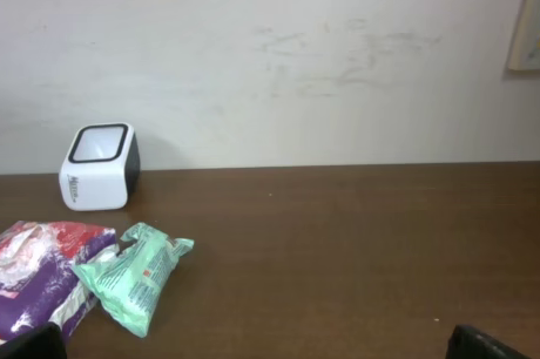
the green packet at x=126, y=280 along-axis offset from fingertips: 7.9 in
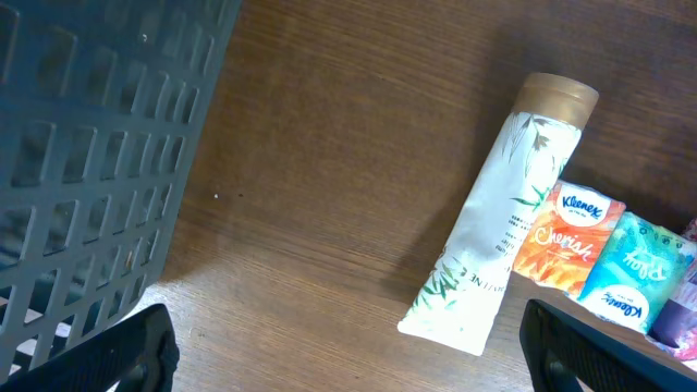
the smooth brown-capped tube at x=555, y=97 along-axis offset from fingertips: 6.5 in
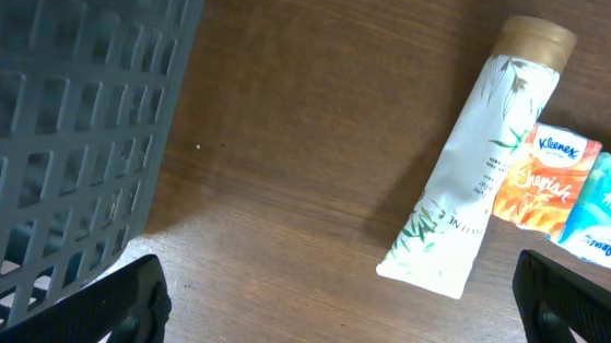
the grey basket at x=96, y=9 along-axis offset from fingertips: 4.5 in
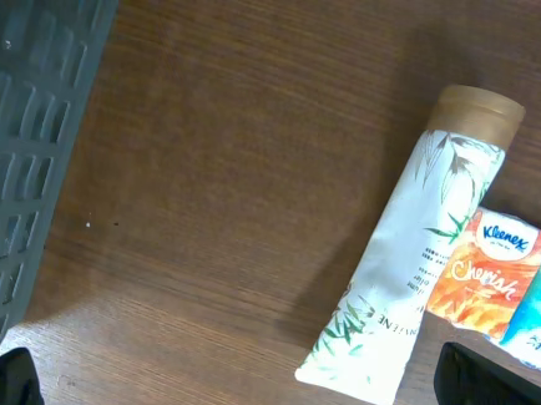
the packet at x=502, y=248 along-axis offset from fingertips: 5.9 in
